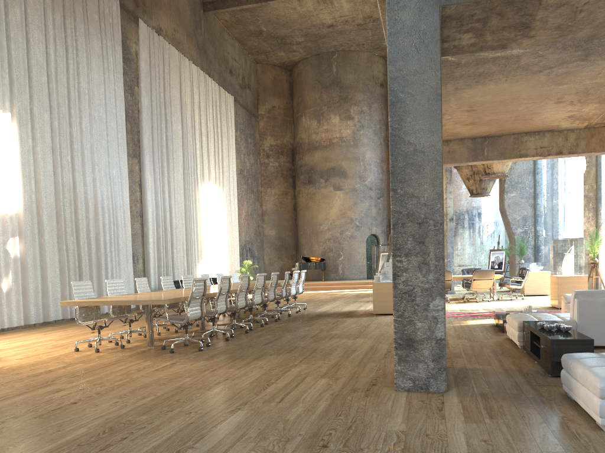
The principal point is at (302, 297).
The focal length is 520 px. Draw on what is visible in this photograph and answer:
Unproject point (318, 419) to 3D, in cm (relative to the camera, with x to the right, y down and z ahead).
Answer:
(12, 91, 386)

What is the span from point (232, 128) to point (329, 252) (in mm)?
7606

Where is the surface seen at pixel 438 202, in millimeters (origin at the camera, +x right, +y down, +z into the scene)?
(1156, -803, 4427)

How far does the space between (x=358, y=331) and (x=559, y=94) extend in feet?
17.0

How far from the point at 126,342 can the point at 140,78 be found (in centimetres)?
1040

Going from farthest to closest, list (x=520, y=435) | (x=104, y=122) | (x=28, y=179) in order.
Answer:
(x=104, y=122)
(x=28, y=179)
(x=520, y=435)

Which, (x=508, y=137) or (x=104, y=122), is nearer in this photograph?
(x=508, y=137)

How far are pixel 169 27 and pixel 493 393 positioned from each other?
17682mm

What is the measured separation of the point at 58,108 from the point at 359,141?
1639 cm

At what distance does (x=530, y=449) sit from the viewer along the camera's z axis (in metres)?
3.10

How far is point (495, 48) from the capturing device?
521 cm

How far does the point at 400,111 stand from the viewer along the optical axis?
4450 millimetres

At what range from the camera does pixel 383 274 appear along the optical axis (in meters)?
24.2

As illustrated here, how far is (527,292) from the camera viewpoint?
15.6m

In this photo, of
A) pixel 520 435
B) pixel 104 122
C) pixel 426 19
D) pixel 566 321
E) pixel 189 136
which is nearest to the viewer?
pixel 520 435

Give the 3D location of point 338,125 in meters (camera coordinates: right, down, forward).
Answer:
(1.76, -8.42, 25.56)

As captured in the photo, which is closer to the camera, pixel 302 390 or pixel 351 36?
pixel 302 390

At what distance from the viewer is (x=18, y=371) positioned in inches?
242

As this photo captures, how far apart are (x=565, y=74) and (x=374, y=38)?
730 inches

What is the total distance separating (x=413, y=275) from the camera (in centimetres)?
452

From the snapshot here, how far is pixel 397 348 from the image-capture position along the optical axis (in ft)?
15.1

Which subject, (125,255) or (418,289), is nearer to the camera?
(418,289)

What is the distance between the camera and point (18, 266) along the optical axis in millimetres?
10720
